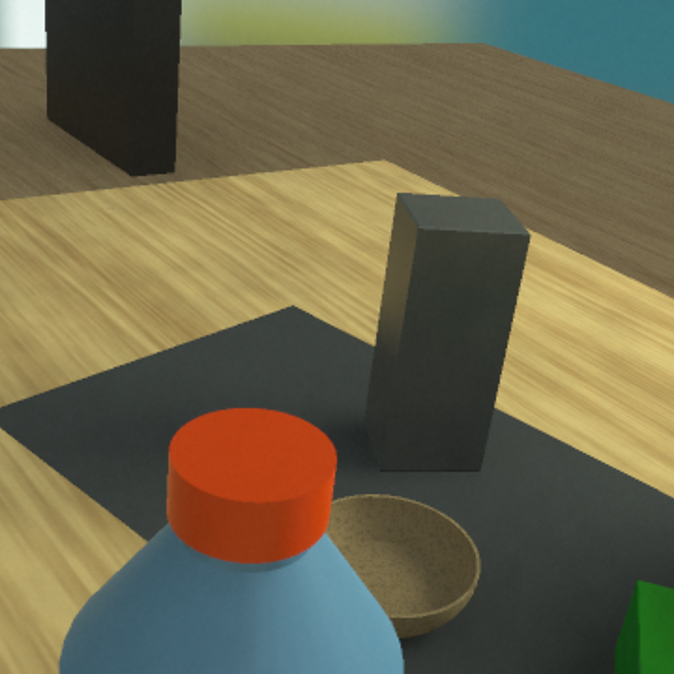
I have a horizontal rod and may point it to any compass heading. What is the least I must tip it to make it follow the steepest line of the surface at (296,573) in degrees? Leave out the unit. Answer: 57
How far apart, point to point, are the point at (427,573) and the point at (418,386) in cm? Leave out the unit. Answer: 9
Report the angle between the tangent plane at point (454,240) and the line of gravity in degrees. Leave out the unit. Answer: 1
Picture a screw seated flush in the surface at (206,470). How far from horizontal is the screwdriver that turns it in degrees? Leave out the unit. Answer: 90
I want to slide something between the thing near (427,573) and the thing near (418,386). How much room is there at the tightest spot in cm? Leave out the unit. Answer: 4
